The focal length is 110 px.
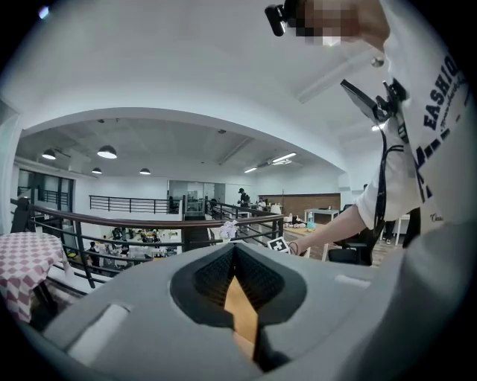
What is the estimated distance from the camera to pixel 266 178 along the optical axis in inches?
253.27

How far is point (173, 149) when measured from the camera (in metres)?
4.832

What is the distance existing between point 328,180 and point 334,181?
0.844ft

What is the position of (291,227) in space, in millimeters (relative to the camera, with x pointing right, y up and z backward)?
(931, -663, -1765)

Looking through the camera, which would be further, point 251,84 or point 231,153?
point 231,153

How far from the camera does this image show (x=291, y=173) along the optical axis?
529.8cm

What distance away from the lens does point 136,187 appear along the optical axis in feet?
15.134

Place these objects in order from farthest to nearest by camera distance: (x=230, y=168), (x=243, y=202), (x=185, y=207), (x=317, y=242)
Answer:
(x=230, y=168) > (x=185, y=207) > (x=243, y=202) > (x=317, y=242)

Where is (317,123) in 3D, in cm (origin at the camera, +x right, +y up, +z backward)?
(212.1, 172.2, -232.1)

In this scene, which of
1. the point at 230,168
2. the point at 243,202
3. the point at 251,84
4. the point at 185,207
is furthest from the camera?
the point at 230,168

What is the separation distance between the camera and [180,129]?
134.51 inches

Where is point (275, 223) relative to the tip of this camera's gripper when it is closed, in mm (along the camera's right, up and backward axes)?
(618, -512, -1615)

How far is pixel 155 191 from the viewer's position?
5.030 m

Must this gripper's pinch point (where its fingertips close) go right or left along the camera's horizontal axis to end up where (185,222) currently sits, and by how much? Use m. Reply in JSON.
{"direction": "left", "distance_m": 0.527}

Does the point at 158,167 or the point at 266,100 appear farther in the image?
the point at 158,167

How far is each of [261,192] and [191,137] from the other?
15.589ft

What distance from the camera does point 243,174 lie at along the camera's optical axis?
655.5cm

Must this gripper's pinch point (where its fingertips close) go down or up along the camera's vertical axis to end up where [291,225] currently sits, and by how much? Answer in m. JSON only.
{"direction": "down", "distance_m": 0.581}

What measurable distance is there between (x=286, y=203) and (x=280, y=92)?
4.869 m

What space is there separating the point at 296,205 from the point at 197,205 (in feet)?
16.969

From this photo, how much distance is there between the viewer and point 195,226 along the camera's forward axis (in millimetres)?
1075

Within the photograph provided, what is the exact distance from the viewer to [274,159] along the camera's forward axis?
482.4 cm

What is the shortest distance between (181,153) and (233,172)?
3009 mm

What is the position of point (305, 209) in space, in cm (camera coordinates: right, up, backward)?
(317.1, -96.0, -470.3)

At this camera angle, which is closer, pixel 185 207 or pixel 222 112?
pixel 222 112

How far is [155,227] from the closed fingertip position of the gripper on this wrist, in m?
1.161

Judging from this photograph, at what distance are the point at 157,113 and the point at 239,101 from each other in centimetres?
108.1
